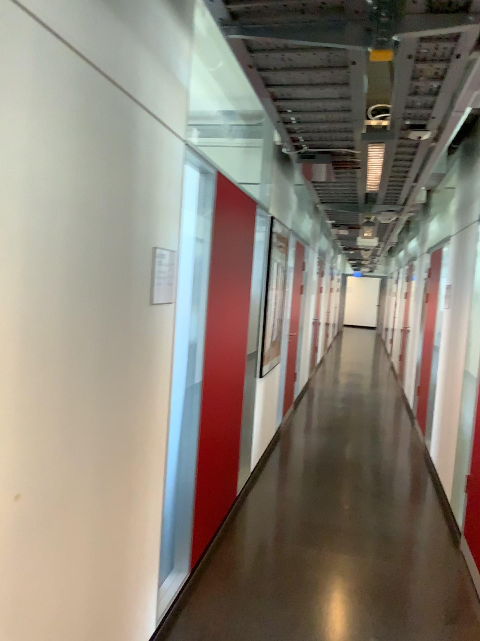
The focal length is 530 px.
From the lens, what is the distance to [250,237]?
3469 mm

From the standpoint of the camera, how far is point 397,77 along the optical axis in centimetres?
182

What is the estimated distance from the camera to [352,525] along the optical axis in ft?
11.7

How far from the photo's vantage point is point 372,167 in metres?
3.14

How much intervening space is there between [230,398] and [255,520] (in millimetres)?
904

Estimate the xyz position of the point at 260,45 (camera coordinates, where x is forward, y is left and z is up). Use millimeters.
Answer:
(1593, -63, 801)

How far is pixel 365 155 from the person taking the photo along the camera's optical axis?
289 cm

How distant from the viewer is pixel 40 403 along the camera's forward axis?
1.31m

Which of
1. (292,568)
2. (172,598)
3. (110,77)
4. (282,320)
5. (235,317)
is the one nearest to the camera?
(110,77)

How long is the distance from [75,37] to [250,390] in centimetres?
286

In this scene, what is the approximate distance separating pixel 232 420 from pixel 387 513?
1.36 metres

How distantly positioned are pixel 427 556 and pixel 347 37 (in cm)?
297

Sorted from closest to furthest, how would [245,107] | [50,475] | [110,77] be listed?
[50,475], [110,77], [245,107]

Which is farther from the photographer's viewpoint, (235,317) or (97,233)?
(235,317)

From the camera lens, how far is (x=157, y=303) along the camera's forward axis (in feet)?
6.57

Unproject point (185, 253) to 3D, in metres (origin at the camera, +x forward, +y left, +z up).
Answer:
(2.43, 0.25, 0.28)

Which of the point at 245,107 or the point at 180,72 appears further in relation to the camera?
the point at 245,107

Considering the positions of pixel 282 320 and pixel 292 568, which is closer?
pixel 292 568

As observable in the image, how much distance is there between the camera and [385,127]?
236 centimetres

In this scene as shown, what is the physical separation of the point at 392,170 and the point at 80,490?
8.53 ft

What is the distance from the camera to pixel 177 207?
2195 mm

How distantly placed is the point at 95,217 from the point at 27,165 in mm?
325

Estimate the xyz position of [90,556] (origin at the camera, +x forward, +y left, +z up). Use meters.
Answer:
(1.64, 0.46, -0.74)
